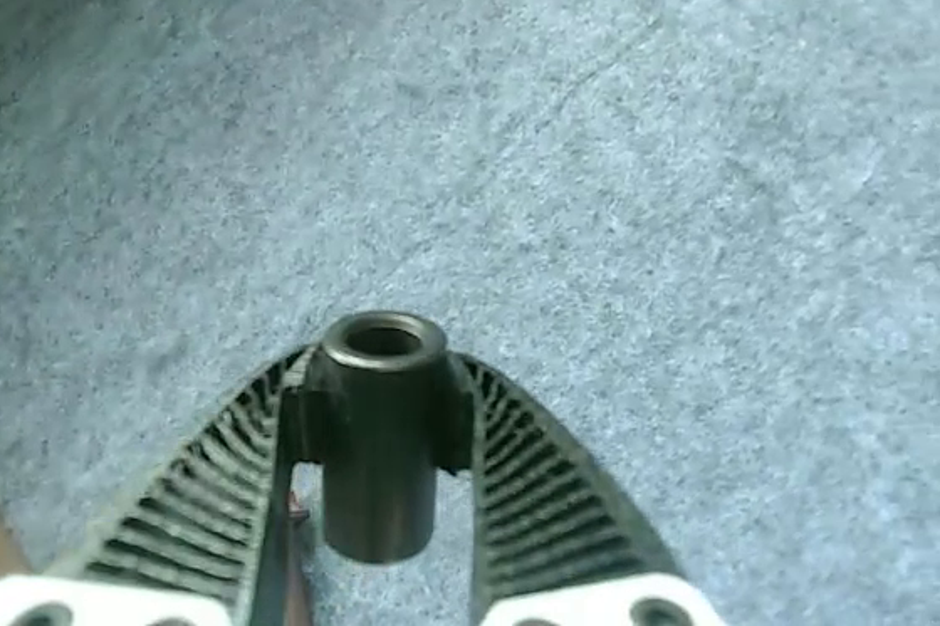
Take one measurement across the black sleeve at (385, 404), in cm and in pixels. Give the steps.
True size: about 3.8 cm
Opposite edges: (385, 313), (385, 563)
Apparent size = 563 - 313 = 250 px
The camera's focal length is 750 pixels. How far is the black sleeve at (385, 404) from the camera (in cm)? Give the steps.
Depth = focal length * true size / apparent size = 750 * 3.8 / 250 = 11.4 cm
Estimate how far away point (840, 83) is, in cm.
22.5
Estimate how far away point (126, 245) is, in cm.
28.8
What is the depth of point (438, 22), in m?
0.28
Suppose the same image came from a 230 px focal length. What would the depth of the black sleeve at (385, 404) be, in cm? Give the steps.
Depth = focal length * true size / apparent size = 230 * 3.8 / 250 = 3.5 cm
